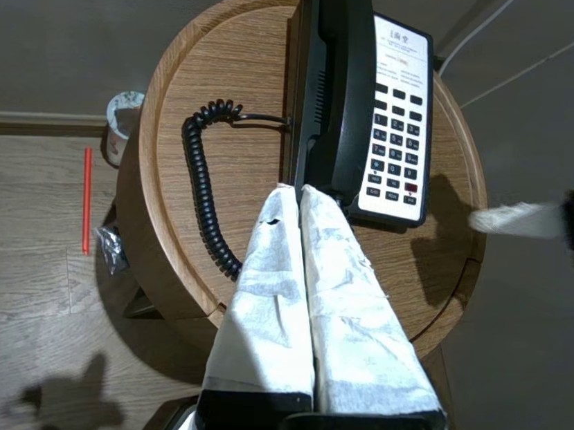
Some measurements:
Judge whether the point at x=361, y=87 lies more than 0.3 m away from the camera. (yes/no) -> yes
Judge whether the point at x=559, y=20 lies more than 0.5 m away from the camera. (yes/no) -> yes
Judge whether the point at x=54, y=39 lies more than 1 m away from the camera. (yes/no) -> no
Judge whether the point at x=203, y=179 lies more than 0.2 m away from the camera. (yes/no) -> yes
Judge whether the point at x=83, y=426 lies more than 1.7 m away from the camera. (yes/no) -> no
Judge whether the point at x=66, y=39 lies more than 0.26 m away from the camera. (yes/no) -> yes
